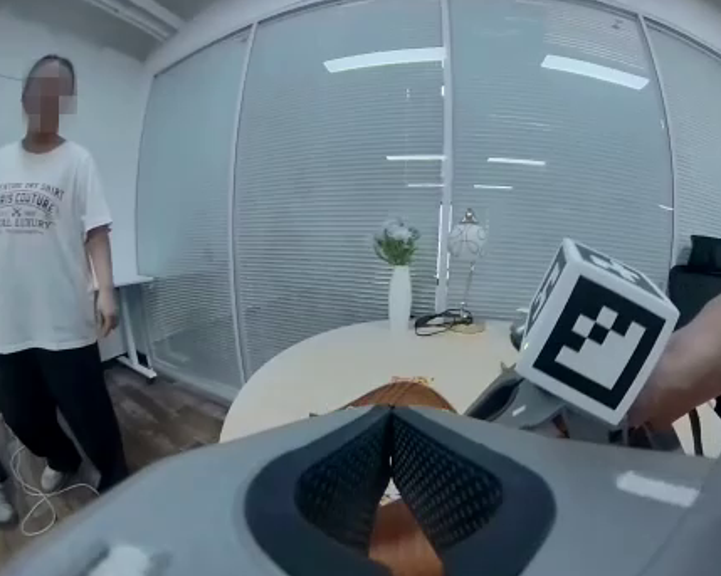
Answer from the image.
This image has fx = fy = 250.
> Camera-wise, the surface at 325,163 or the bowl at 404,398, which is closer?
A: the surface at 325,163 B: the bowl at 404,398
B
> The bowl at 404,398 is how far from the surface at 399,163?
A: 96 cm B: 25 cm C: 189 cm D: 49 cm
A
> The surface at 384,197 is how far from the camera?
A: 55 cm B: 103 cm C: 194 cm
B
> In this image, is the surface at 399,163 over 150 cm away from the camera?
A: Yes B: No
B
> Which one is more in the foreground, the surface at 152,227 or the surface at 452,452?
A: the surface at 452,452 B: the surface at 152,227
A
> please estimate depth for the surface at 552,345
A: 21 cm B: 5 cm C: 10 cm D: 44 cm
C
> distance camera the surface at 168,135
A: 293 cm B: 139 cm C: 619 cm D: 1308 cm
B
